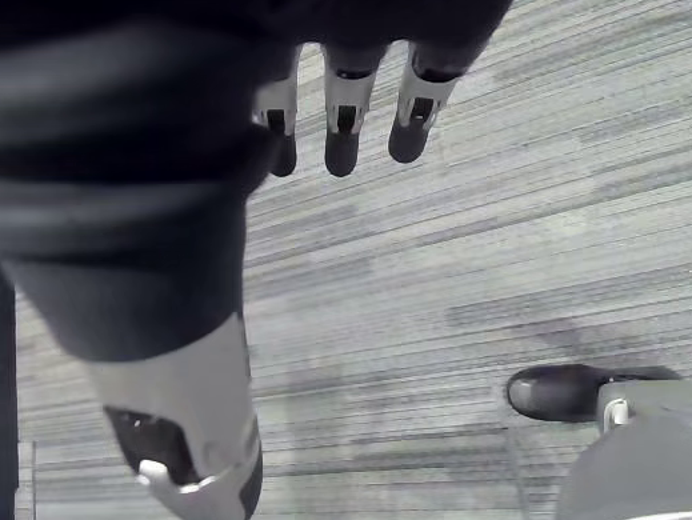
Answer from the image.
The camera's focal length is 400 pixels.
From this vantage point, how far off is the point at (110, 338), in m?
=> ~0.067 m
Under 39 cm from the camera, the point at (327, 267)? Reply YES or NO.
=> NO
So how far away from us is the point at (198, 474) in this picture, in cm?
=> ~10.1 cm
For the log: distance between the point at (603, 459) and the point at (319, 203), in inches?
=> ~21.8 in
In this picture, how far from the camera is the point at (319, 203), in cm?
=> ~71.7 cm
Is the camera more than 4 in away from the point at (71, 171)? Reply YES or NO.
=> NO
